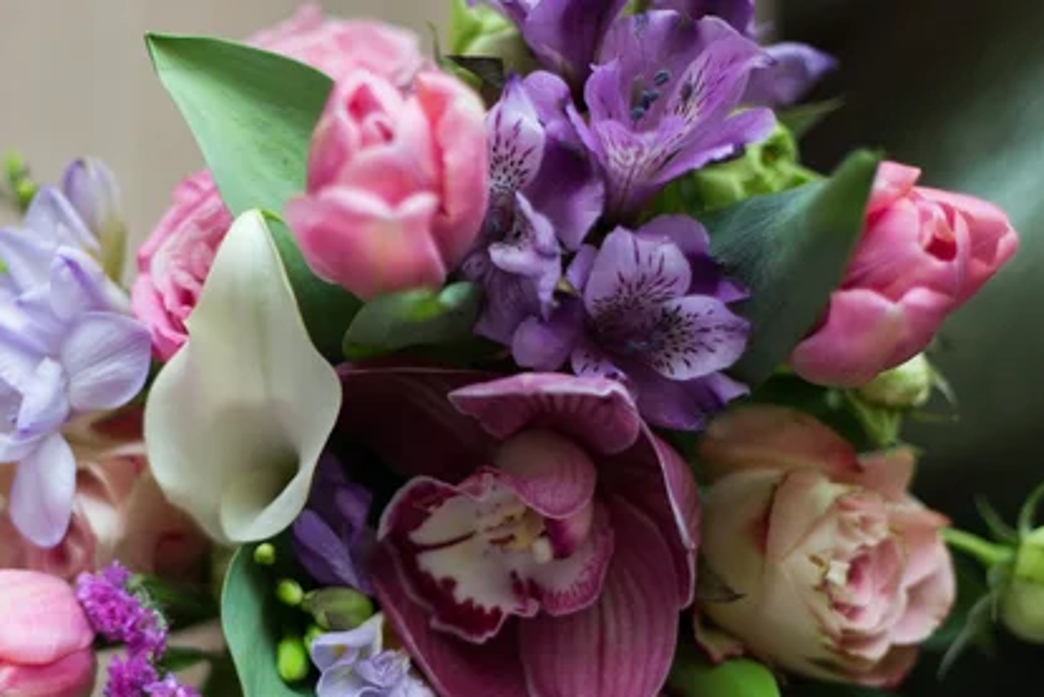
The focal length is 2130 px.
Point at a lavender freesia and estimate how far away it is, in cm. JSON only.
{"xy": [28, 361], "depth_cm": 53.3}
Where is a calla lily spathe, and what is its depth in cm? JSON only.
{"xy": [242, 398], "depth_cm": 49.5}
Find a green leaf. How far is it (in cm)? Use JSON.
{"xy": [257, 147], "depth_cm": 51.8}
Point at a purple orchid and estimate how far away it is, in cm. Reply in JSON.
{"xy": [529, 542], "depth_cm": 50.4}
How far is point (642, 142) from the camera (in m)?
0.476
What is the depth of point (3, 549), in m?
0.583
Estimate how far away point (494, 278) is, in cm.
48.8
